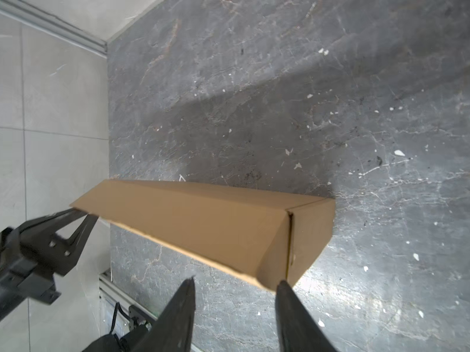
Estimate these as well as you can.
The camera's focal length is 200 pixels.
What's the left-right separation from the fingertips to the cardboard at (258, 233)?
My estimate is 0.012 m right.
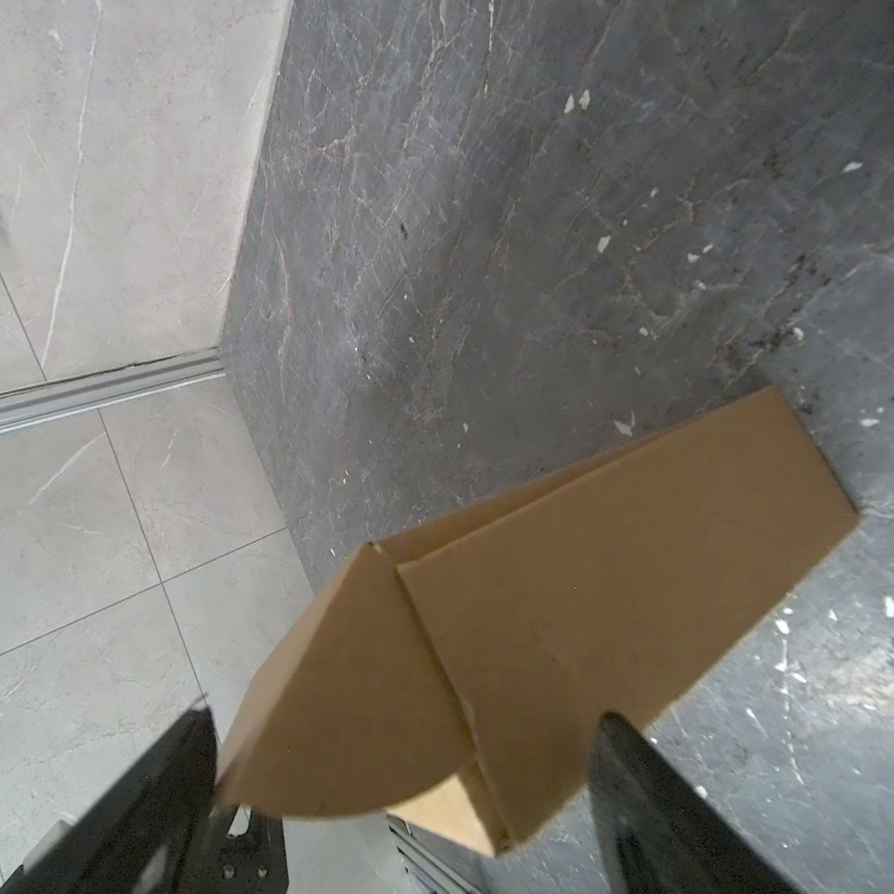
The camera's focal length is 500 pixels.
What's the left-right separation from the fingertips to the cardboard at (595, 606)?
My estimate is 0.041 m right.
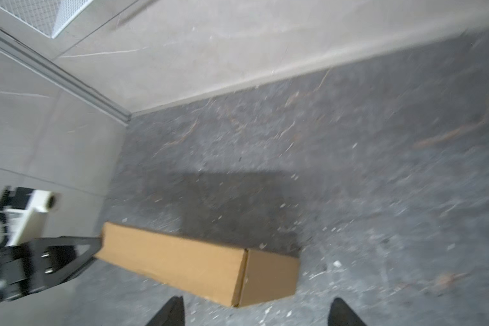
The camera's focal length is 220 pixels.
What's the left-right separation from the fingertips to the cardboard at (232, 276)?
My estimate is 0.026 m left.
